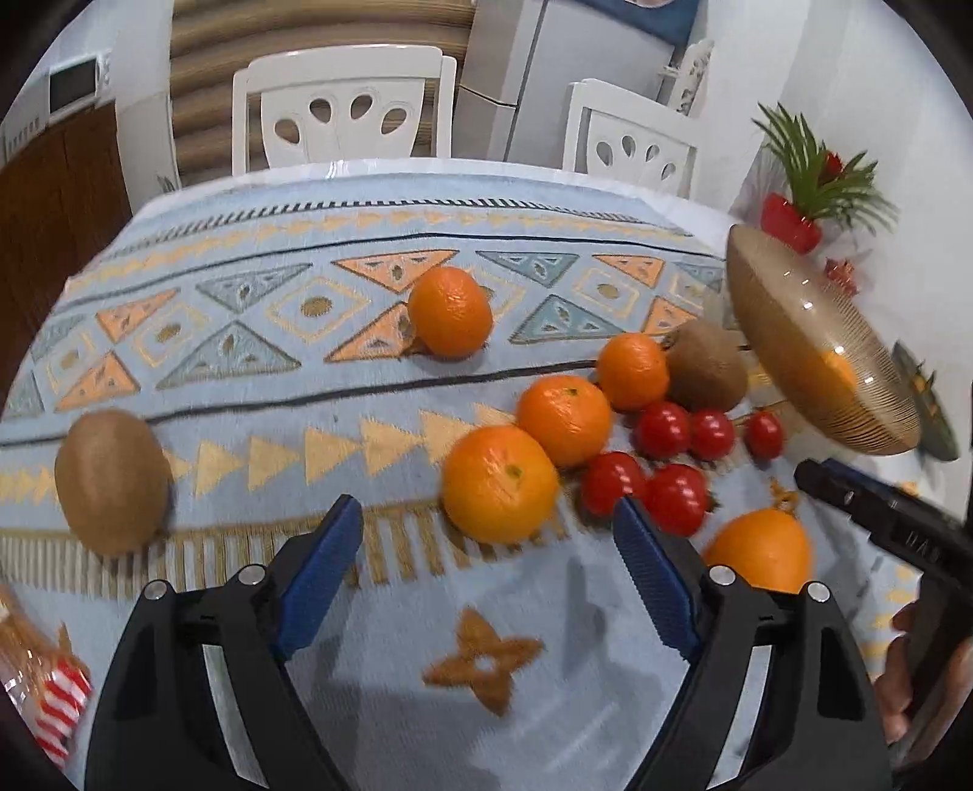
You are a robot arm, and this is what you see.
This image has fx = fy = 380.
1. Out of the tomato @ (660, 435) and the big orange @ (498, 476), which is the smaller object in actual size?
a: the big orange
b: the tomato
b
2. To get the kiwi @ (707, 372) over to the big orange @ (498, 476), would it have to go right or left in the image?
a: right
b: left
b
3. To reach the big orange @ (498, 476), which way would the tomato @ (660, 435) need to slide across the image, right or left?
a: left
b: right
a
